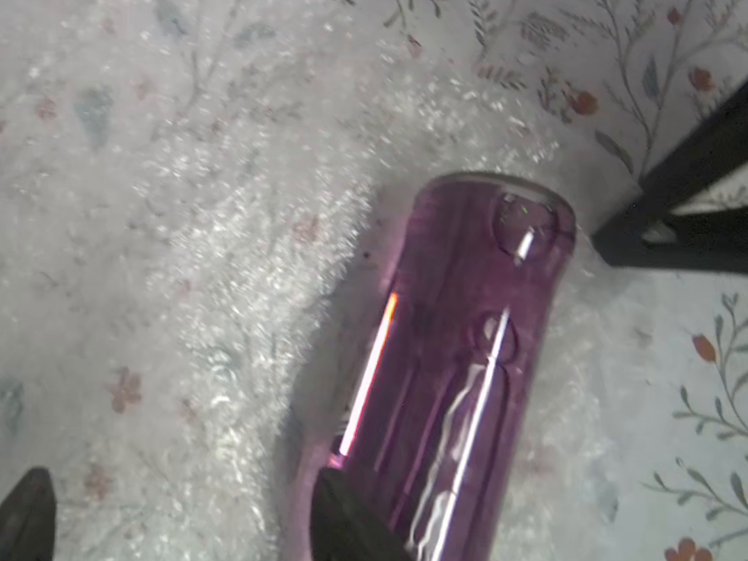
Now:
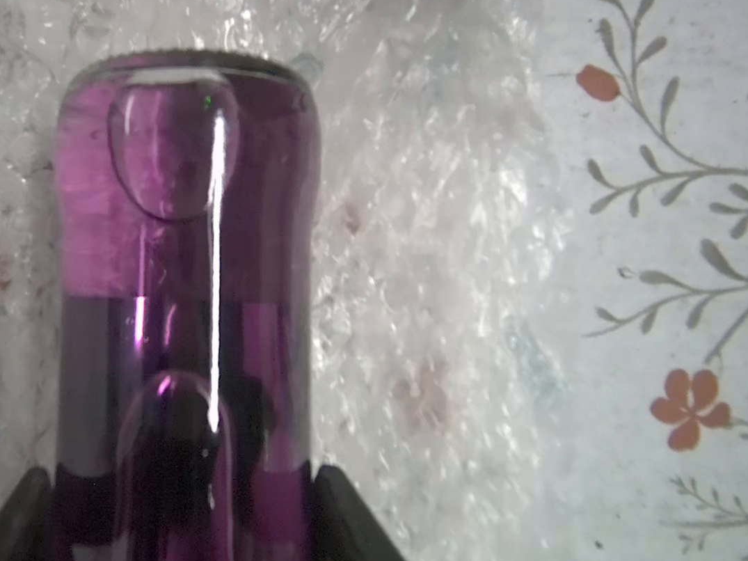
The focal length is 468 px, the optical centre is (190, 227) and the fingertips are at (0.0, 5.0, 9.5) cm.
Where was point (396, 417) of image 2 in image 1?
[526, 459]
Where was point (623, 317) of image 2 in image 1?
[668, 487]
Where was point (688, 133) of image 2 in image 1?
[747, 407]
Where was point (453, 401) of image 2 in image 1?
[557, 472]
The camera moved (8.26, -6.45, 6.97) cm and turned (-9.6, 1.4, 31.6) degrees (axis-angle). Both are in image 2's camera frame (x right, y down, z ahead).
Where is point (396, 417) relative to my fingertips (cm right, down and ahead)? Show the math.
In image 1: (526, 459)
Lens distortion: small
Corrected for the turn = (526, 459) rotated by (9.6, -1.4, -31.6) degrees = (546, 177)
Shift in y = 177 − 417 = -240 px
Pixels from centre = 177 − 227 = -50 px
Depth = (focal length × move down − pixels from centre × move ahead) / shift = (468 × (-6.45) − (-50) × 6.97) / (-240) = (-3018.6 − (-348.5)) / (-240) = -2670.1 / (-240) = 11.1 cm
Right of the camera ≈ 4.9 cm
Down from the camera ≈ 4.2 cm
From the fingertips = (right, down, depth) − fingertips = (4.9, 4.2, 11.1) − (0.0, 5.0, 9.5) = (4.9, -0.8, 1.6) cm
Would the fingertips close on that exact spot? no
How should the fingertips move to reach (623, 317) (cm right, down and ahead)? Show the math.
In image 1: (668, 487)
Lens distortion: small, but non-square pixels can throw off triangulation
Depth by eye ≈ 11.3 cm
Right of the camera ≈ 10.5 cm
Down from the camera ≈ 2.0 cm
From the fingertips = (right, down, depth) − fingertips = (10.5, 2.0, 11.3) − (0.0, 5.0, 9.5) = (10.5, -3.0, 1.8) cm
Would the fingertips close on that exact spot? no
